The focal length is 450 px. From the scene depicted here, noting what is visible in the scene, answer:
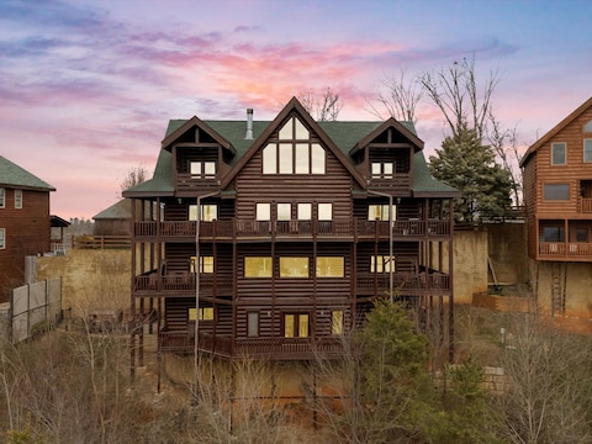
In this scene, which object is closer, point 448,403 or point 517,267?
point 448,403

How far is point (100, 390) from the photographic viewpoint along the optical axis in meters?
21.6

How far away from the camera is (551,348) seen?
66.6ft

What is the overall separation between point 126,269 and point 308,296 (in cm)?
1636

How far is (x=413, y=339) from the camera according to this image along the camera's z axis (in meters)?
17.6

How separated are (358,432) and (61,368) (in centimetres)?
1593

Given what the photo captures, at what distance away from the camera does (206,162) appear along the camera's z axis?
2665 centimetres

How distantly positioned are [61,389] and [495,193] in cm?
3168

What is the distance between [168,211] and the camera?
2675 cm

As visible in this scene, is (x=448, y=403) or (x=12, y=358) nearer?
(x=448, y=403)

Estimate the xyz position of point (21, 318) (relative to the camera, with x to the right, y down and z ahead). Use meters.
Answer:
(-17.89, 6.31, 29.73)

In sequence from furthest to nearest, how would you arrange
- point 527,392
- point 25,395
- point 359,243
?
point 359,243
point 25,395
point 527,392

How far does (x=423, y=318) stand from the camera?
25.7 metres

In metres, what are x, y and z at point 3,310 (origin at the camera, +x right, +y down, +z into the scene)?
(-18.69, 5.63, 29.12)

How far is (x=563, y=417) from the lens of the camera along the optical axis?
17.7m

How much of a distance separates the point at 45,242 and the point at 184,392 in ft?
68.5

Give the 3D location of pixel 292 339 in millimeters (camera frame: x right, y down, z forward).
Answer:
(-158, 6173, 23708)

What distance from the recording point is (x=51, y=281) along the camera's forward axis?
108ft

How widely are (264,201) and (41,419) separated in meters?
14.7

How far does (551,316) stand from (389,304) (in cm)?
1474

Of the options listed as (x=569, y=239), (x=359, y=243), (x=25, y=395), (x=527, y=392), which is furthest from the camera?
(x=569, y=239)

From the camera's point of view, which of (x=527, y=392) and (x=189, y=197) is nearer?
(x=527, y=392)

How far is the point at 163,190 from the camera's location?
2490 cm
